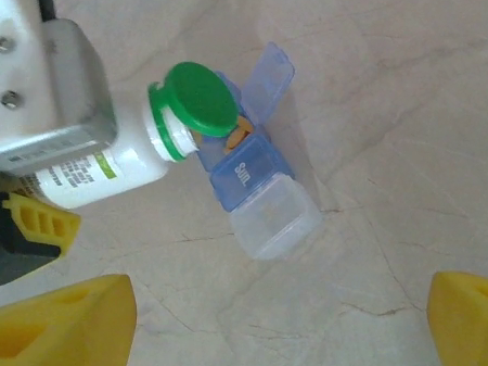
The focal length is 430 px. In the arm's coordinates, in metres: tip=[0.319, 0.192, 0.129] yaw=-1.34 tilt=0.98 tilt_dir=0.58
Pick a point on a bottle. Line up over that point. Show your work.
Bottle: at (159, 122)
Spot straight below the gripper: (407, 313)
Offset right in the image ≈ -0.077 m
Offset up in the image ≈ 0.078 m
Image right, in the arm's axes = (cos(yaw), sin(yaw)) = (cos(-1.34), sin(-1.34)) = (0.229, -0.973)
Image up, in the arm's axes = (-sin(yaw), cos(yaw)) = (0.973, 0.229)
Move = offset right · image right + offset up · image up = -0.077 · (0.229, -0.973) + 0.078 · (0.973, 0.229) = (0.058, 0.093) m
Goal = tip + move = (0.319, 0.192) + (0.058, 0.093) = (0.377, 0.285) m
Length of the move = √(0.058² + 0.093²) = 0.110 m
Lined up already (within 0.02 m)? 0.110 ≥ 0.02, so no
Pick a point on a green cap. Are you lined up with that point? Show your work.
Green cap: at (198, 98)
Spot straight below the gripper: (407, 313)
Offset right in the image ≈ -0.066 m
Offset up in the image ≈ 0.091 m
Image right, in the arm's axes = (cos(yaw), sin(yaw)) = (cos(-1.34), sin(-1.34)) = (0.229, -0.973)
Image up, in the arm's axes = (-sin(yaw), cos(yaw)) = (0.973, 0.229)
Move = offset right · image right + offset up · image up = -0.066 · (0.229, -0.973) + 0.091 · (0.973, 0.229) = (0.073, 0.085) m
Goal = tip + move = (0.319, 0.192) + (0.073, 0.085) = (0.392, 0.277) m
Length of the move = √(0.073² + 0.085²) = 0.112 m
Lined up (within 0.02 m)? 0.112 ≥ 0.02, so no
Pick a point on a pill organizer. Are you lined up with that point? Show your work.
Pill organizer: at (271, 209)
Spot straight below the gripper: (407, 313)
Offset right in the image ≈ -0.057 m
Offset up in the image ≈ 0.050 m
Image right, in the arm's axes = (cos(yaw), sin(yaw)) = (cos(-1.34), sin(-1.34)) = (0.229, -0.973)
Image up, in the arm's axes = (-sin(yaw), cos(yaw)) = (0.973, 0.229)
Move = offset right · image right + offset up · image up = -0.057 · (0.229, -0.973) + 0.050 · (0.973, 0.229) = (0.036, 0.067) m
Goal = tip + move = (0.319, 0.192) + (0.036, 0.067) = (0.355, 0.259) m
Length of the move = √(0.036² + 0.067²) = 0.076 m
Lined up (within 0.02 m)? 0.076 ≥ 0.02, so no
